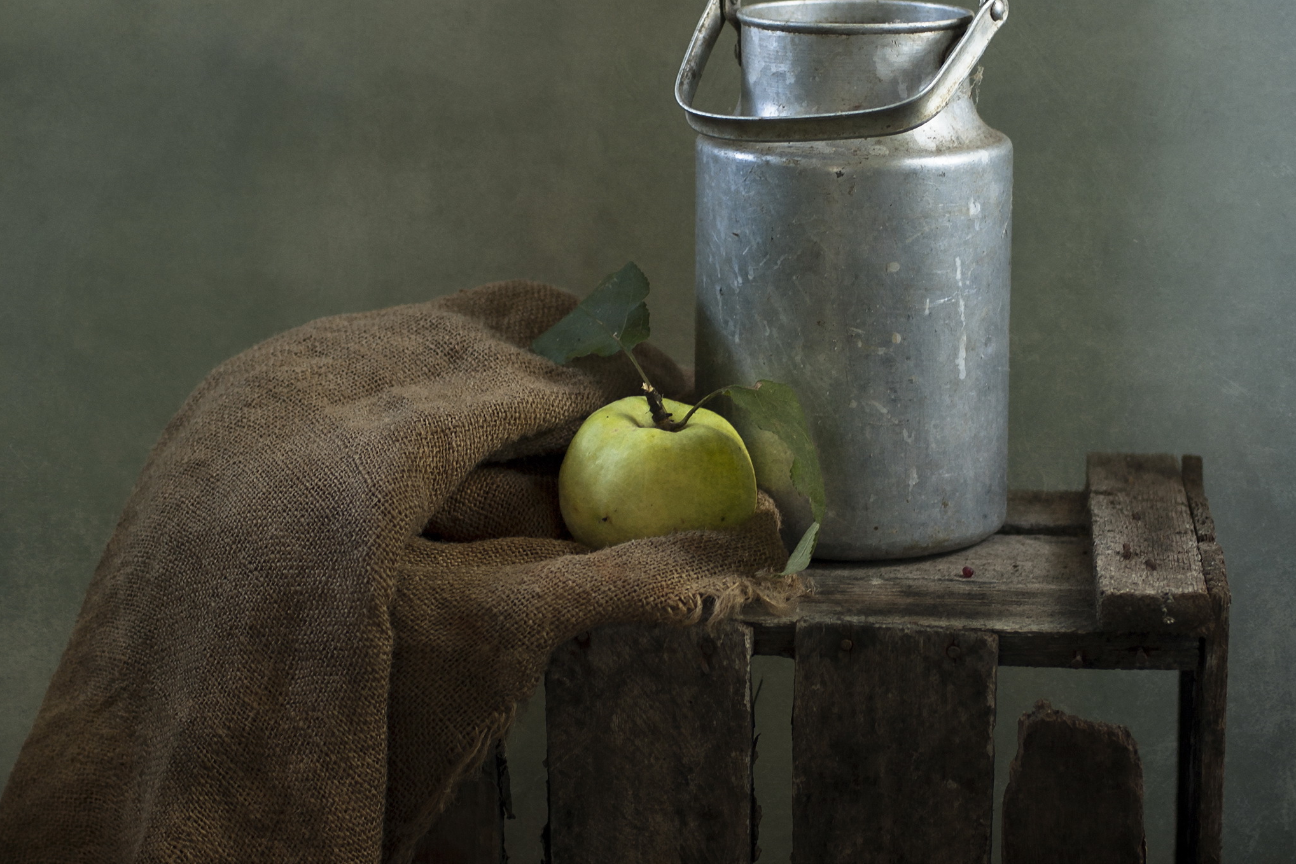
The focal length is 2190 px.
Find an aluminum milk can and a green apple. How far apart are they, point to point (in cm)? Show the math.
Aluminum milk can: at (861, 255), depth ≈ 94.9 cm
Green apple: at (654, 475), depth ≈ 93.8 cm
Offset in the image plane ≈ 13.0 cm
Depth offset = 94.9 - 93.8 = 1.1 cm
Total distance = √(offset in the image plane² + depth offset²) = √(13.0² + 1.1²) = 13.0 cm
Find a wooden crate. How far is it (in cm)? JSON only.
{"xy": [892, 688], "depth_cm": 91.2}
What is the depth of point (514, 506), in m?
0.979
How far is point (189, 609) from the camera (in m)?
0.925
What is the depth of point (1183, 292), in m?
1.256
